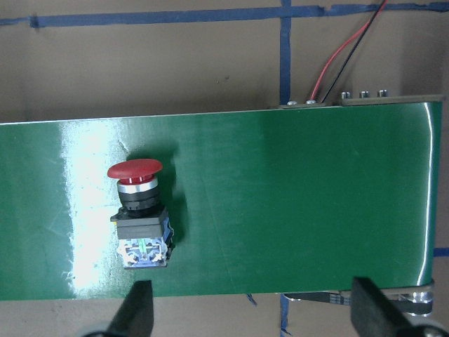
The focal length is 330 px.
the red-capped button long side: 3.7 centimetres.
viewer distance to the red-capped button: 23.2 centimetres.
